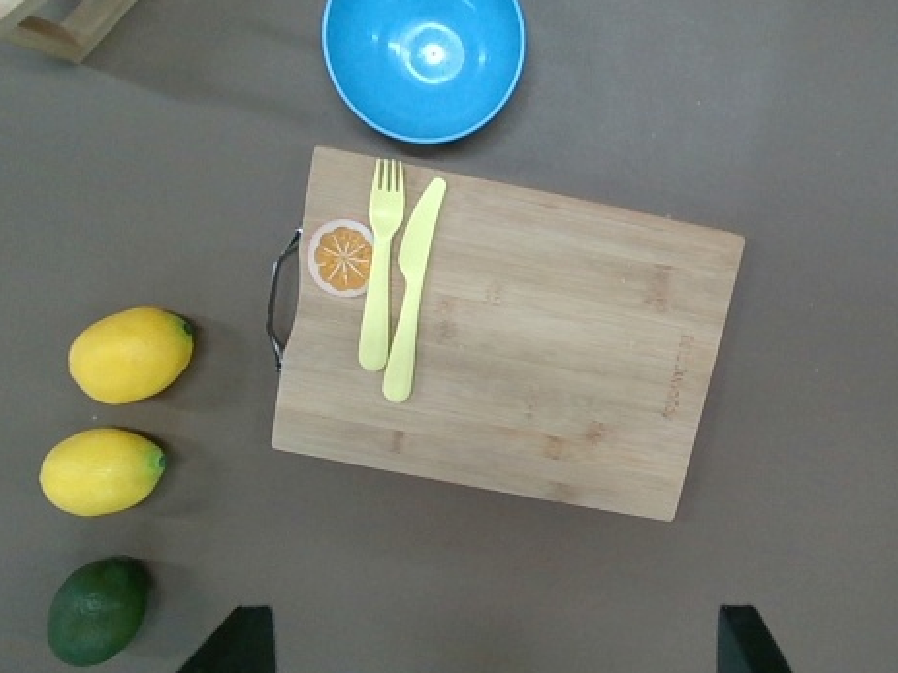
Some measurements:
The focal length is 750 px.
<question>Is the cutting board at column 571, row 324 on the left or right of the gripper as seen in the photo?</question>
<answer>right</answer>
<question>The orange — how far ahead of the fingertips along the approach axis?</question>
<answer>403 mm</answer>
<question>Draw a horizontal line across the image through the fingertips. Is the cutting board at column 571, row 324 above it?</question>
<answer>yes</answer>
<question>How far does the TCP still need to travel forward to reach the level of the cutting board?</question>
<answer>420 mm</answer>
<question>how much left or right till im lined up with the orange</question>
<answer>144 mm left</answer>
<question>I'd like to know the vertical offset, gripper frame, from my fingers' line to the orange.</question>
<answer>90 mm up</answer>
